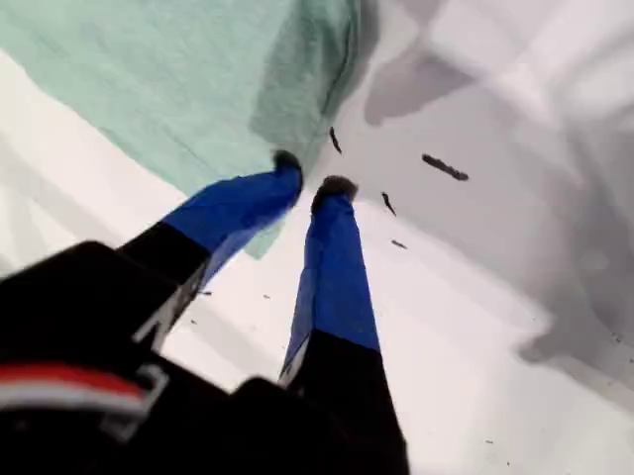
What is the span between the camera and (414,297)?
0.216 m

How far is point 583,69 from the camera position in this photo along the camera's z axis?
0.457 ft

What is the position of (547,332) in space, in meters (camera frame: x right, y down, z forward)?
(0.092, 0.038, 0.193)

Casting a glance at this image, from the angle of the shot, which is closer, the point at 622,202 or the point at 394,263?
the point at 622,202

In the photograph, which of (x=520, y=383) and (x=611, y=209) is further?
(x=520, y=383)

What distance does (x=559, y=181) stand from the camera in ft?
0.523

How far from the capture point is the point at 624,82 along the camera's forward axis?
136mm

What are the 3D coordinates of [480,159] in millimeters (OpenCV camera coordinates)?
(58, -27, 169)

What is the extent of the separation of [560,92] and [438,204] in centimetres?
5.7

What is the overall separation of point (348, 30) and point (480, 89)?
4.7cm

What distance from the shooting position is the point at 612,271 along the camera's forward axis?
0.546 feet

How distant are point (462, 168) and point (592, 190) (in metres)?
0.041

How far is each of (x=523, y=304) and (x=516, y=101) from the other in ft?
0.266

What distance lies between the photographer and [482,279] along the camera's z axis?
19.5cm

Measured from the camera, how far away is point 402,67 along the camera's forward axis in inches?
6.52

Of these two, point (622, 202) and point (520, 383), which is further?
point (520, 383)

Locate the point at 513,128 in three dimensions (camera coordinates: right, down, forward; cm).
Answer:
(6.4, -3.5, 15.8)

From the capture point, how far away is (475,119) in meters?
0.163

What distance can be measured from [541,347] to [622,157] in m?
0.086

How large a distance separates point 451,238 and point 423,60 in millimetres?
69

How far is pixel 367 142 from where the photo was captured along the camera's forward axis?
18.5 centimetres
